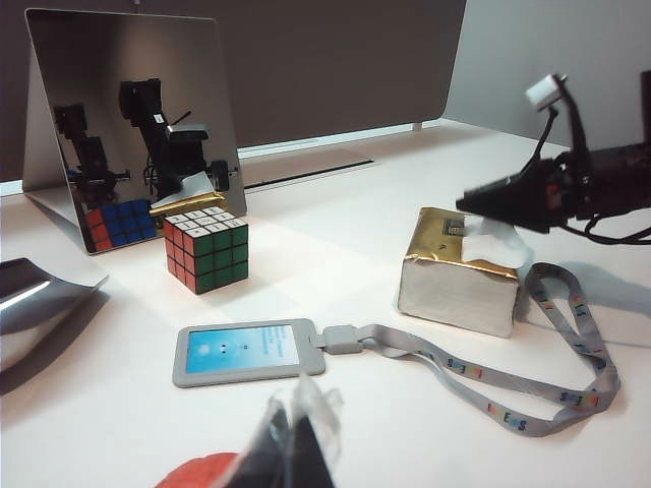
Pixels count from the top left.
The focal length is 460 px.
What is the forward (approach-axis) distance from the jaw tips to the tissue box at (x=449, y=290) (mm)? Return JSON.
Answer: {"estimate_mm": 267}
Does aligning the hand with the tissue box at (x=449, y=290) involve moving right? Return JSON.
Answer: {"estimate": true}
